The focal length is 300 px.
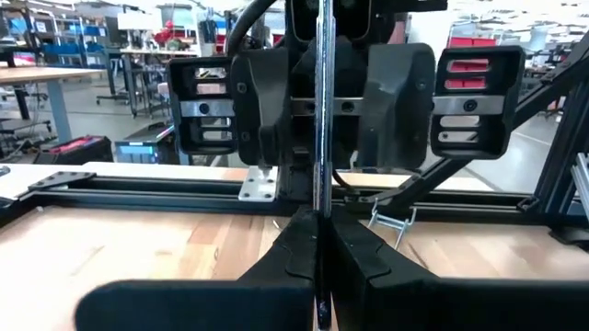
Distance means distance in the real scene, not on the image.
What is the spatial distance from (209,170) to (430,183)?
0.377 metres

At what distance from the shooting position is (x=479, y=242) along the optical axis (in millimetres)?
376

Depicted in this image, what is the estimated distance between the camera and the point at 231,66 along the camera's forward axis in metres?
0.147

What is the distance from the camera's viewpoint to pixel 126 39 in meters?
4.552

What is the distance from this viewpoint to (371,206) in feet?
1.349

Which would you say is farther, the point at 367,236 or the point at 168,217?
the point at 168,217

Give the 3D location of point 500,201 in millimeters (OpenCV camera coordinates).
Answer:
(316, 53, 457)

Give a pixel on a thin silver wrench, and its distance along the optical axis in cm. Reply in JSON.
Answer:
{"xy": [323, 110], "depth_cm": 9.8}

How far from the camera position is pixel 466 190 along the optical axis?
476 millimetres

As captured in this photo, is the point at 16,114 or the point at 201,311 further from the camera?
the point at 16,114

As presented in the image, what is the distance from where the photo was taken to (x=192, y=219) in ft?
1.312

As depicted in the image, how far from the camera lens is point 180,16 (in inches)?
179.18

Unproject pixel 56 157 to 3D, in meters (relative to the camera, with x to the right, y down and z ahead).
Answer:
(-1.428, -0.061, 1.756)

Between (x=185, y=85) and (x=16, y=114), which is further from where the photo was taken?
(x=16, y=114)

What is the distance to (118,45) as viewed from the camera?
455.9cm

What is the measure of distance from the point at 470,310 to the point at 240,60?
0.139 m

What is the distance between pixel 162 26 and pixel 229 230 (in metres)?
5.138

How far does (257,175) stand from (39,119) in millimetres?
4460
